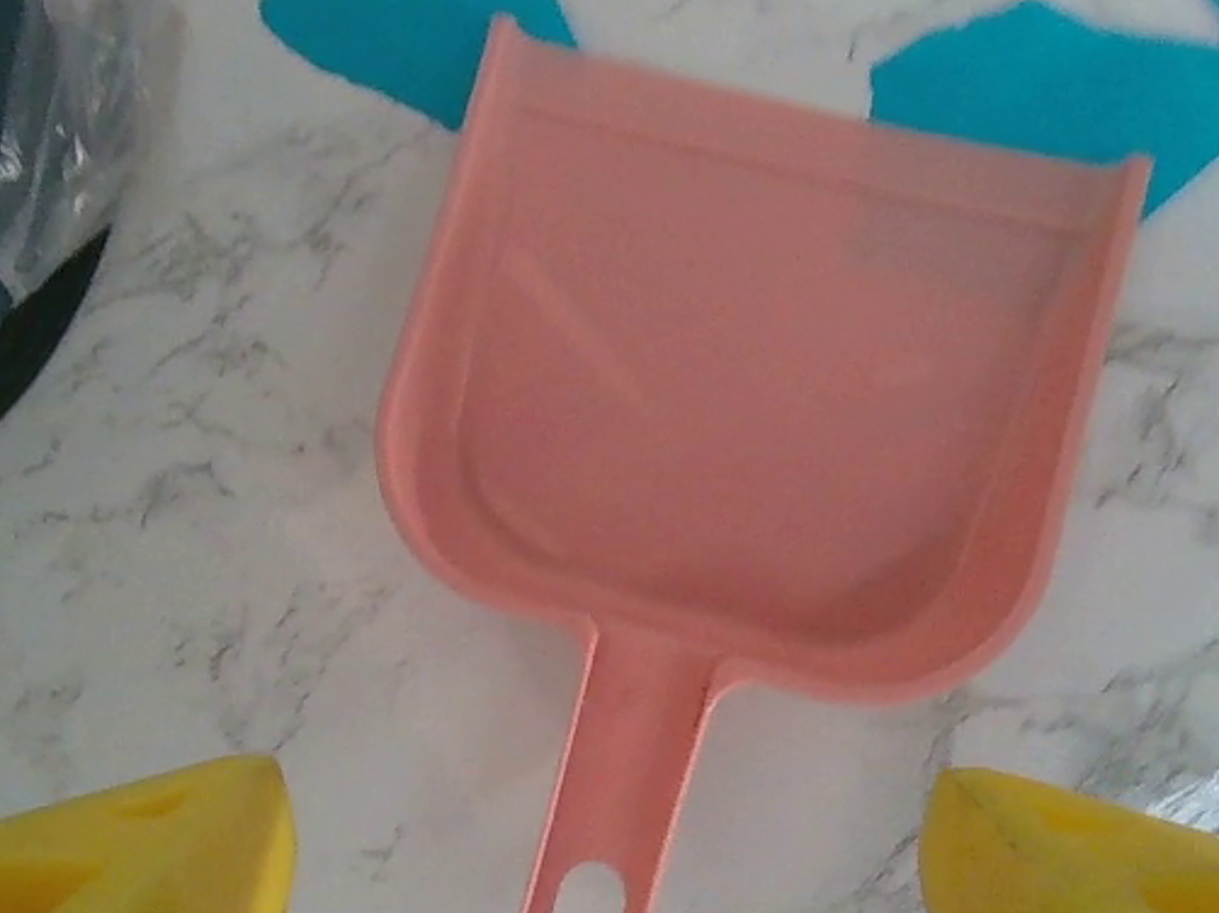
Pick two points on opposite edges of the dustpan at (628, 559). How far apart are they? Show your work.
True size: about 12.4 cm
Edges: (385, 499), (1000, 651)
Apparent size = sqrt((1000 - 385)^2 + (651 - 499)^2) = 634 px
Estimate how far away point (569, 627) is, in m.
0.19
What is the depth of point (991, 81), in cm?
21.0
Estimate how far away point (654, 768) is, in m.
0.19
